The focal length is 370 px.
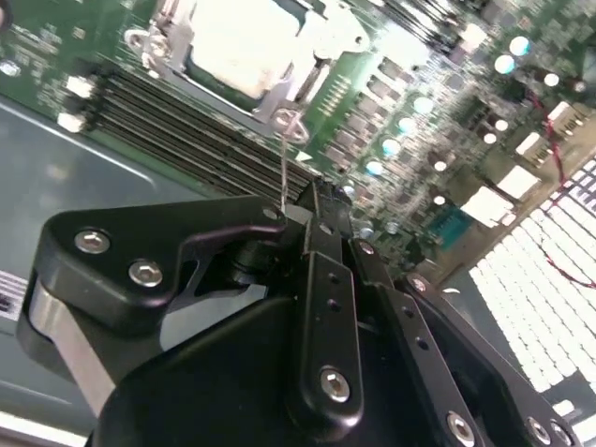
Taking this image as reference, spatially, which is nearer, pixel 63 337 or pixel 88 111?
pixel 63 337

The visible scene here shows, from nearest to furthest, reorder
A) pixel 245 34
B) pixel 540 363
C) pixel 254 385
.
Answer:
pixel 254 385
pixel 540 363
pixel 245 34

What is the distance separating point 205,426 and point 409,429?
37 millimetres

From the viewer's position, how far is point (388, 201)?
227 millimetres

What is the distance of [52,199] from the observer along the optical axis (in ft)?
0.727

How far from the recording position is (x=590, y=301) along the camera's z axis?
14.4cm

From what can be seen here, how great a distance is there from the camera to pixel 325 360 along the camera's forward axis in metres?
0.066

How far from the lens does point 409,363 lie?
0.250 ft

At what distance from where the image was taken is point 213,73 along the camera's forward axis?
0.596ft

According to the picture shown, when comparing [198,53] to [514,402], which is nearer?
[514,402]

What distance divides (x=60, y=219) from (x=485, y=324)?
18.6 cm

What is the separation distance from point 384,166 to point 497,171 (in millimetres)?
59

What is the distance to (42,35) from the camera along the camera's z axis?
180 mm

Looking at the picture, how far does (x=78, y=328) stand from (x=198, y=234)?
31 millimetres

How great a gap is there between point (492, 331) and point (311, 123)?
139 millimetres

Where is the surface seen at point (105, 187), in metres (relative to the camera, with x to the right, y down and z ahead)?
(-0.111, -0.021, 0.213)

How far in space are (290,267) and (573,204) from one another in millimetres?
144

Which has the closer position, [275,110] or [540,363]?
[540,363]

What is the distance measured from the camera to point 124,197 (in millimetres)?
214

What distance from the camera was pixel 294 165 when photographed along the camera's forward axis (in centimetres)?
21.4

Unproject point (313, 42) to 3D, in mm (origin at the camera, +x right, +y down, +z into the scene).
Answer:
(7, -86, 176)

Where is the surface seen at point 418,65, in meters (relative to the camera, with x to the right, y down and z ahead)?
(0.060, -0.079, 0.184)

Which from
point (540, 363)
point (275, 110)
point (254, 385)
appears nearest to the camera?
point (254, 385)
